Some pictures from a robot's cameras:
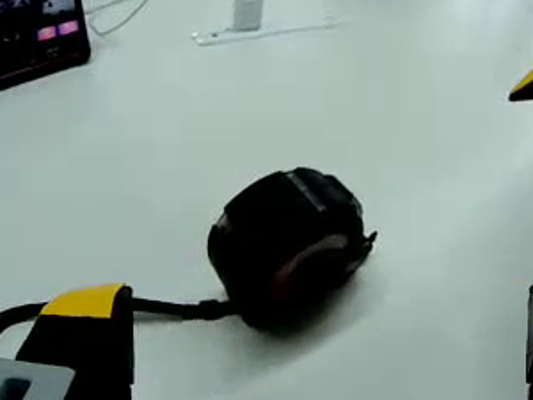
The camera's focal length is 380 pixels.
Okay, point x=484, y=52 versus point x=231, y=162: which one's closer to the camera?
Point x=231, y=162
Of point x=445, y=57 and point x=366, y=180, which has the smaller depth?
Point x=366, y=180
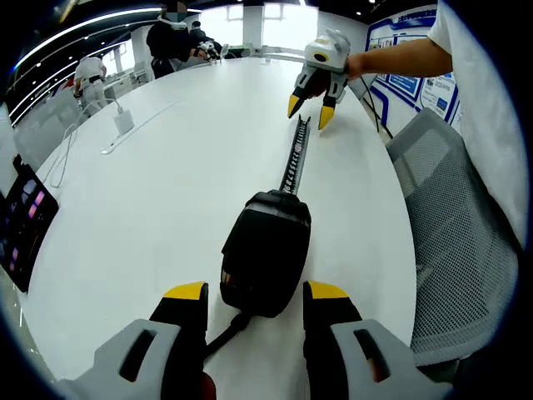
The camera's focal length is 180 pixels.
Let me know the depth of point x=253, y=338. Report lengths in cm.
11.5 cm
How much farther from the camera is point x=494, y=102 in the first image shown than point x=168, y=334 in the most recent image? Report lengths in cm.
37.6 cm
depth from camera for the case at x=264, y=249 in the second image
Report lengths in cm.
8.5 cm
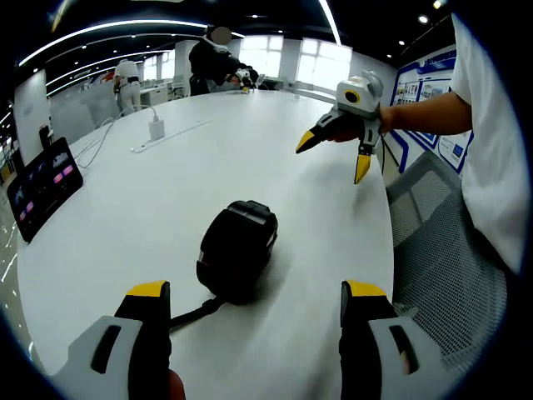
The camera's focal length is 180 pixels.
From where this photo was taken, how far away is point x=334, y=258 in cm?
20.5 cm
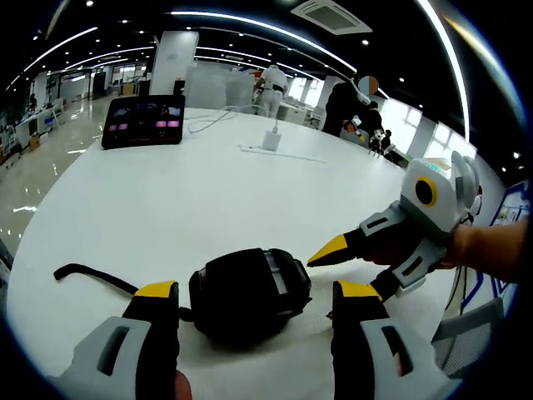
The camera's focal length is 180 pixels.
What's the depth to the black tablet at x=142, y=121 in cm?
33.7 cm
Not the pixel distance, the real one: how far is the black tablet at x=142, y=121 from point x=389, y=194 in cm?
83.3 cm
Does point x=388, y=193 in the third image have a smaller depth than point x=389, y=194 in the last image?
Yes
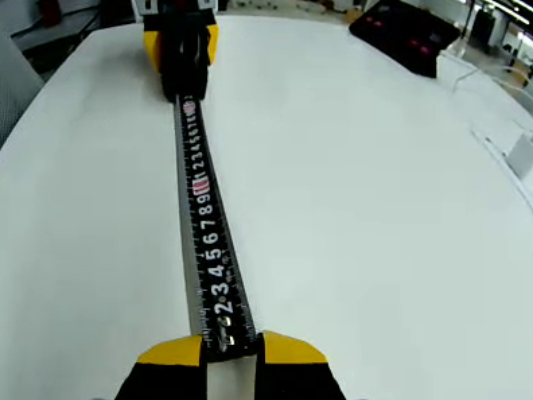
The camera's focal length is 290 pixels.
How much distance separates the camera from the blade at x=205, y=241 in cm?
15.4 cm
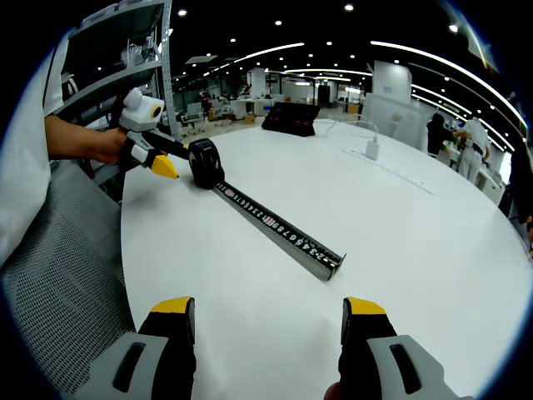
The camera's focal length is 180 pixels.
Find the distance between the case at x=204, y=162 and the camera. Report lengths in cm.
29.0 cm
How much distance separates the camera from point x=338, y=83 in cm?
424.5 cm
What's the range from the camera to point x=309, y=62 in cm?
424.4 cm
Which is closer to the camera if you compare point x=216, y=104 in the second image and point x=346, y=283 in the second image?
Point x=346, y=283 in the second image
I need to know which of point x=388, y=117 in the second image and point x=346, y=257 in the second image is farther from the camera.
Point x=388, y=117 in the second image
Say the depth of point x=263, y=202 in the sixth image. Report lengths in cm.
27.1 cm
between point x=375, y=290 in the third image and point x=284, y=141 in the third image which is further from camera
Point x=284, y=141 in the third image
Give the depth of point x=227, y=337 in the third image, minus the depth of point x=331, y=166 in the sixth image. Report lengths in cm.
-24.3 cm
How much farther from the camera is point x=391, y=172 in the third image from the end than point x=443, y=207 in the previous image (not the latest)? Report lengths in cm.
72.4 cm
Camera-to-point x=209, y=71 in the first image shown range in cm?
44.6 cm
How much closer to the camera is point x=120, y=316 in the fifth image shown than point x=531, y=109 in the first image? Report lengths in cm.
29.3 cm
